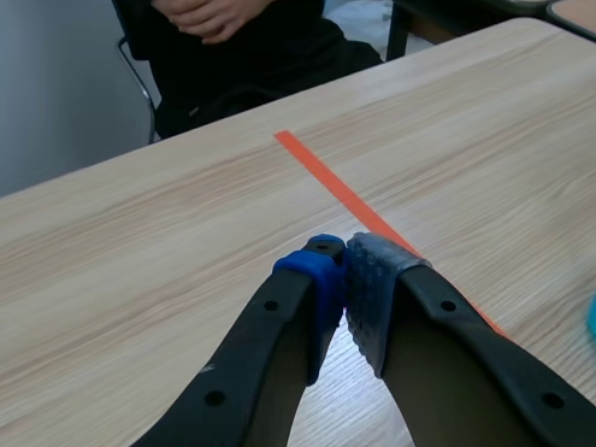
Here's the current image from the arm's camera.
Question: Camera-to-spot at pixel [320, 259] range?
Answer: 8.2 cm.

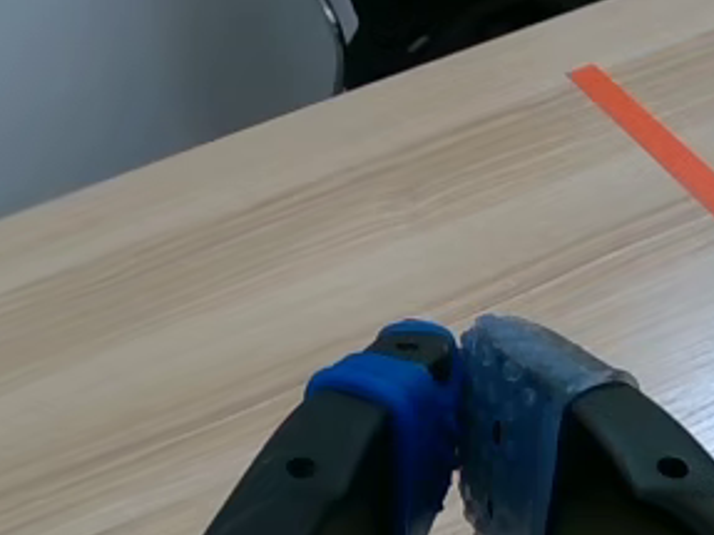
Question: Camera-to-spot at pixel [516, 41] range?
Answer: 64.1 cm.

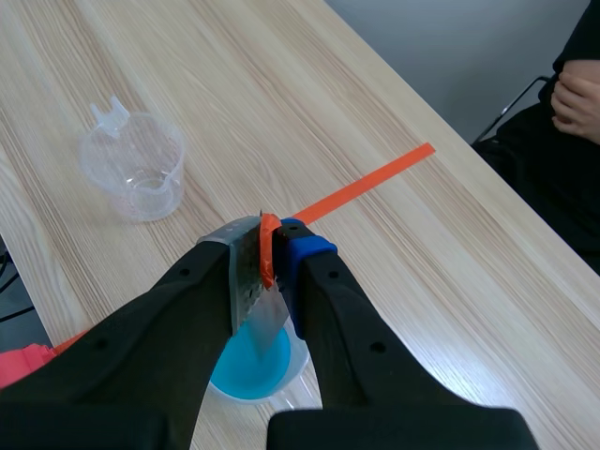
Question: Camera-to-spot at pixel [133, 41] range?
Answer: 52.8 cm.

